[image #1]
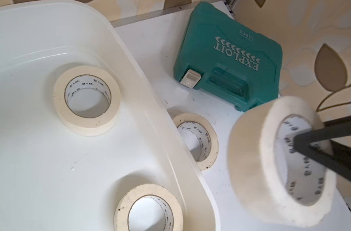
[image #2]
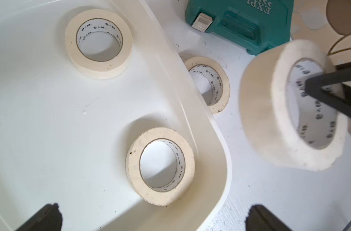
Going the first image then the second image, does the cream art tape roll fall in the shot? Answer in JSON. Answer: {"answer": "no"}
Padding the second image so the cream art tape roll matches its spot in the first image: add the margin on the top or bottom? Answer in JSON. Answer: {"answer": "top"}
